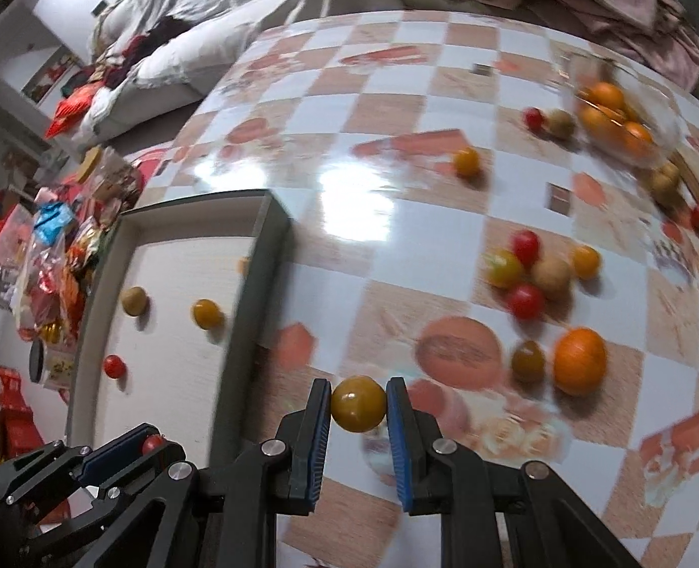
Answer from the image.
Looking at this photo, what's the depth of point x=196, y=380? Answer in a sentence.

I'd estimate 20.5 cm.

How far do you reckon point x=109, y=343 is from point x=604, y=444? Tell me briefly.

~43.1 cm

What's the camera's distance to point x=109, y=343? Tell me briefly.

Depth: 25.1 cm.

